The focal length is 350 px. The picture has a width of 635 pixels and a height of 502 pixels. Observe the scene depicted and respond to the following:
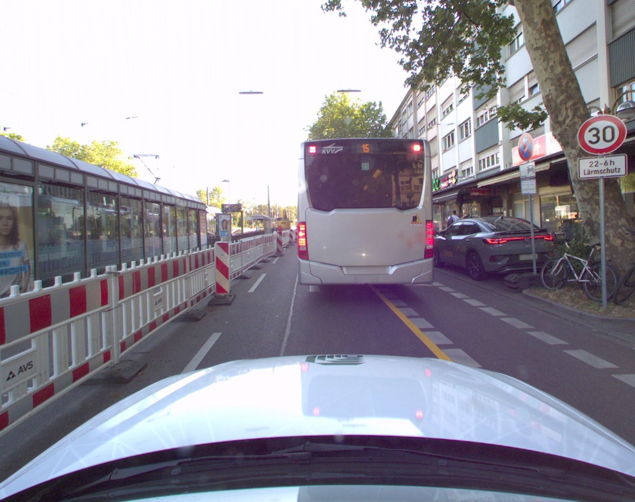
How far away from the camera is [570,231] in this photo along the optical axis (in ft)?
21.2

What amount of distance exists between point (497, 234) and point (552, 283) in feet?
5.12

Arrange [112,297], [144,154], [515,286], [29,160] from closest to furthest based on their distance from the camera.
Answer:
1. [112,297]
2. [29,160]
3. [515,286]
4. [144,154]

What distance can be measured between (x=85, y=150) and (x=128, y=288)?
66693 mm

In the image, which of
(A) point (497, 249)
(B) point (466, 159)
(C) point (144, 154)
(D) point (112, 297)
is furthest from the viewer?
(B) point (466, 159)

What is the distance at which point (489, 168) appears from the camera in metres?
20.6

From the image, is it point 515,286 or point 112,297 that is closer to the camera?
point 112,297

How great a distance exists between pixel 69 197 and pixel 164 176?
136 ft

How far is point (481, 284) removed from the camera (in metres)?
8.39

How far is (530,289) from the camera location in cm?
704

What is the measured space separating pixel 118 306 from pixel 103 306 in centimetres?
27

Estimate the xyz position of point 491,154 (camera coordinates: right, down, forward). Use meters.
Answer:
(10.47, -5.71, 20.31)

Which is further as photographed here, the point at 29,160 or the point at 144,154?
the point at 144,154

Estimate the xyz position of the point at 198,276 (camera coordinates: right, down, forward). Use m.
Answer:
(-2.15, 0.43, 6.57)

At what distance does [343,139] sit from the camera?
6.33 m

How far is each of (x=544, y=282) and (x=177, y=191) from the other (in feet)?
42.8

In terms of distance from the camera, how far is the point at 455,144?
26442mm

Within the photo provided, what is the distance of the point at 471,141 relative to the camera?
23.3 m

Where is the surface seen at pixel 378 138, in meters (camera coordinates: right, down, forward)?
(1.13, -2.04, 6.29)

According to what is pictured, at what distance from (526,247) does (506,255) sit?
0.48 metres

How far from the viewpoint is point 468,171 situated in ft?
83.4

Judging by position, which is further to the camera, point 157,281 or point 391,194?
point 391,194

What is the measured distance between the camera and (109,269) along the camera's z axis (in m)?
3.69
